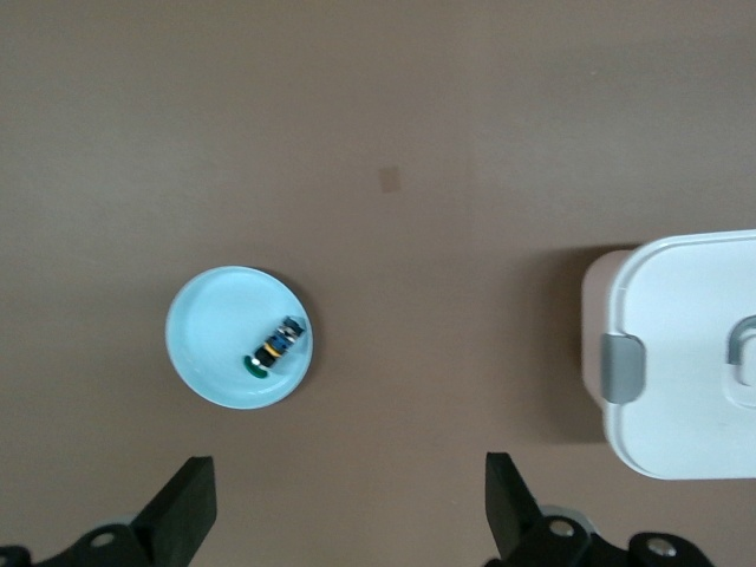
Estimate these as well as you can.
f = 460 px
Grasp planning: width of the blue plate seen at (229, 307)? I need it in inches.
approx. 7.3 in
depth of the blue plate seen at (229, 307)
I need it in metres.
approx. 0.587 m
